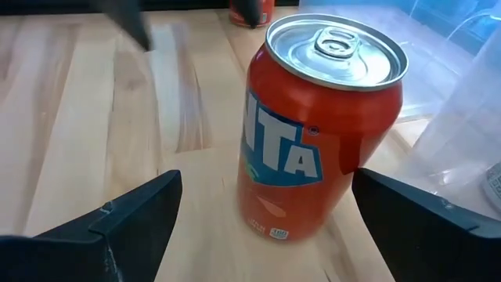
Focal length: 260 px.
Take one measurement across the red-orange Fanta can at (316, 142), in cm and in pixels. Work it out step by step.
Real span ≈ 12.3 cm
Opposite edges: (302, 238), (335, 16)
Span in the image = √((335 - 302)² + (238 - 16)²) = 224 px
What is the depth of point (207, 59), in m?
0.306
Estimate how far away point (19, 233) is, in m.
0.155
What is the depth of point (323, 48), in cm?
9.9
